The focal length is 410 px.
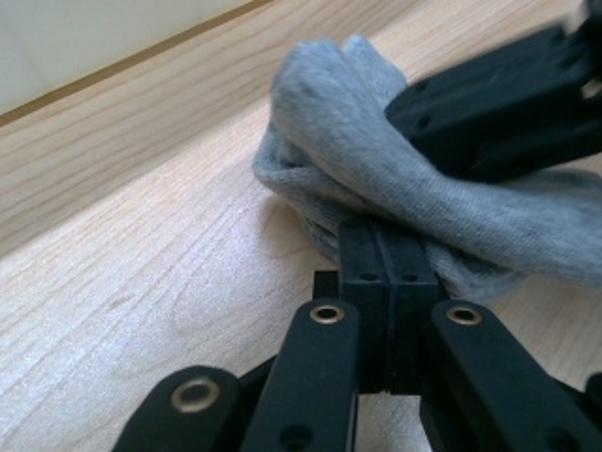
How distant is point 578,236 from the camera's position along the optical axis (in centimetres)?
6.8

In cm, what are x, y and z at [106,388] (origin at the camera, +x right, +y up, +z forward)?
(-4.5, -3.7, 9.7)

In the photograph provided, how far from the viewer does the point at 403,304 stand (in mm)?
64

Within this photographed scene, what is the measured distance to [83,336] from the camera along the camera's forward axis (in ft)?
0.337

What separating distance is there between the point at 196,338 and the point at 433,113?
0.250 feet

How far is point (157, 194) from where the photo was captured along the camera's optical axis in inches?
4.85

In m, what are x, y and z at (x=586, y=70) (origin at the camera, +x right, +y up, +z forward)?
(0.047, 0.026, 0.064)

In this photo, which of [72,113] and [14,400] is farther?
[72,113]

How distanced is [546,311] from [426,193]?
0.220ft

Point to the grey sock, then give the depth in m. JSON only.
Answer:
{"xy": [356, 161], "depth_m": 0.073}

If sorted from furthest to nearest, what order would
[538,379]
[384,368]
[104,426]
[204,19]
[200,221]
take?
[204,19] > [200,221] > [104,426] > [384,368] > [538,379]

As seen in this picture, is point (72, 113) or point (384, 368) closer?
point (384, 368)

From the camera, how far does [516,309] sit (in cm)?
11.0

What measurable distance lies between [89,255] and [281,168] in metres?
0.060

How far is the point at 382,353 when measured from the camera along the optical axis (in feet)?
0.219

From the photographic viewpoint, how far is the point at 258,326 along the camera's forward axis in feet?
0.345

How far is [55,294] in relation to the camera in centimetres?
10.7

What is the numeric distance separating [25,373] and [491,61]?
0.123 meters
